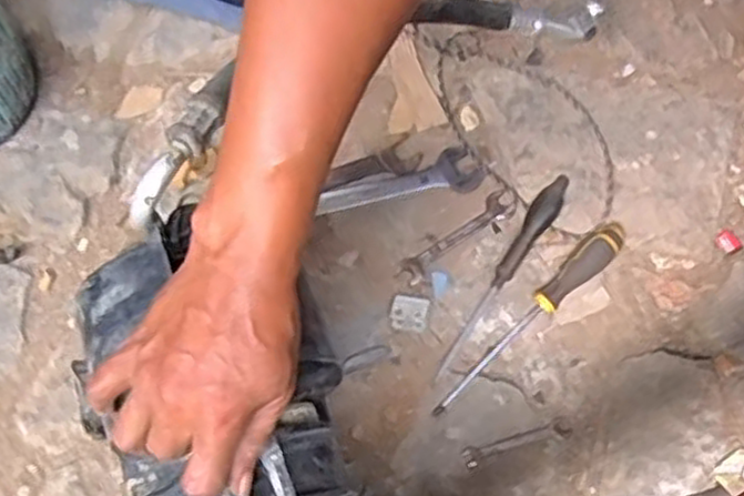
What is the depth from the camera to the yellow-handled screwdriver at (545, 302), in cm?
78.2
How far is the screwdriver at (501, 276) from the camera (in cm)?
80.2
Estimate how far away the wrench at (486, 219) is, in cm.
83.5
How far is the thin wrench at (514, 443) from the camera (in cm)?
75.8
